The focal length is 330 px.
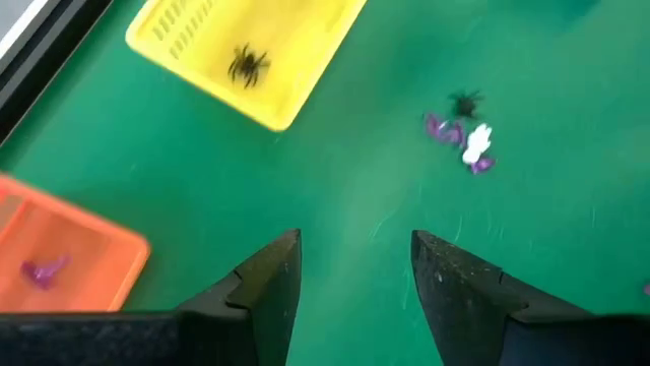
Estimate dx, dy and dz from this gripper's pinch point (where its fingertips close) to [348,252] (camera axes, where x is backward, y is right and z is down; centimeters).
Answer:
(-16.1, 0.7, 3.5)

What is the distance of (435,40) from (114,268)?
323 millimetres

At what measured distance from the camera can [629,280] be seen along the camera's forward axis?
1.039ft

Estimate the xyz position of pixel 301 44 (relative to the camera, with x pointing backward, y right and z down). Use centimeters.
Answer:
(-27.1, -2.2, -11.7)

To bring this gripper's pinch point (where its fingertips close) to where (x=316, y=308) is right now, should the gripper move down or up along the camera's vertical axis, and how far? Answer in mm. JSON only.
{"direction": "down", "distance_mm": 79}

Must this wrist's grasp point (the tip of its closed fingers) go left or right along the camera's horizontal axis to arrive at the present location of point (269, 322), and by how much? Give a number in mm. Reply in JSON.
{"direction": "left", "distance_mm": 22}

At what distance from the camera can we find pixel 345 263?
26.9 cm

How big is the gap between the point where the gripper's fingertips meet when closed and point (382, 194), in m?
0.17

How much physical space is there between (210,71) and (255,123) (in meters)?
0.05

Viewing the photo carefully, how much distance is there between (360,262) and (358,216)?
38mm

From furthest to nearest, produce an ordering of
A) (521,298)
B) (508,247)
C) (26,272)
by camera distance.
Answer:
(508,247) > (26,272) > (521,298)

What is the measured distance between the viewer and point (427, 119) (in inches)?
11.40

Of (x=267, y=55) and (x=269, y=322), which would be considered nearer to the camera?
(x=269, y=322)

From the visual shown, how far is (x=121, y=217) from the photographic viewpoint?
0.24 metres

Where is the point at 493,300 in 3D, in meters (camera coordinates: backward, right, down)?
(-0.063, 0.032, 0.022)

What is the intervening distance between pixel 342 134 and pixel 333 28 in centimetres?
8.9

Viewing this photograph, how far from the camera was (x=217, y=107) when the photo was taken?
0.853 feet

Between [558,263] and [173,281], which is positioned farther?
[558,263]

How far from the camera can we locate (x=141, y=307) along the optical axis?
24.1cm

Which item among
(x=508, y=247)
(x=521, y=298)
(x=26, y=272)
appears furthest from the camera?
(x=508, y=247)

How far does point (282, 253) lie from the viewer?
8.5cm

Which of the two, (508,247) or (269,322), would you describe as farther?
(508,247)

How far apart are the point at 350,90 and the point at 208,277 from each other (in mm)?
189

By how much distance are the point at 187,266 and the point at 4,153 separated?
5.95 inches

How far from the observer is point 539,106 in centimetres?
31.1

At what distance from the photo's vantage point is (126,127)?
0.812 feet

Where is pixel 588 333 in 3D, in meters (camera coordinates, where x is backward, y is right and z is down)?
(-0.043, 0.034, 0.019)
